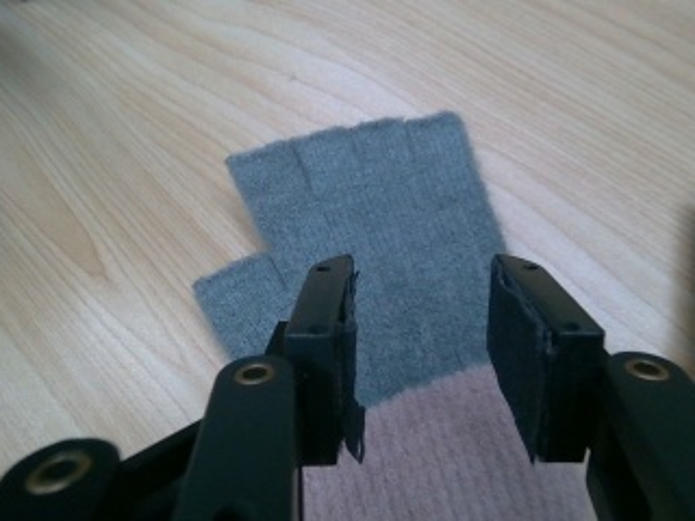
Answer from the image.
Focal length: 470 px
the desk at pixel (87, 140) camera range: 21.3 centimeters
measured distance pixel (229, 140) to the desk at pixel (87, 140): 6.4 centimeters
viewer distance to pixel (51, 66): 23.1 centimeters
pixel (411, 213) → the glove at pixel (381, 237) length: 1.5 centimeters
distance pixel (9, 361) to pixel (87, 100): 11.6 centimeters
